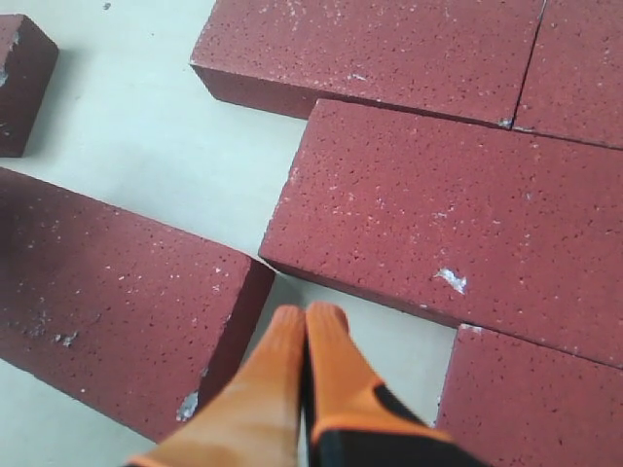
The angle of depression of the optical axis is 69°.
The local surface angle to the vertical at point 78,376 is 86°.
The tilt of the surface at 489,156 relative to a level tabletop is 2°.
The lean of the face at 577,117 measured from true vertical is 89°.
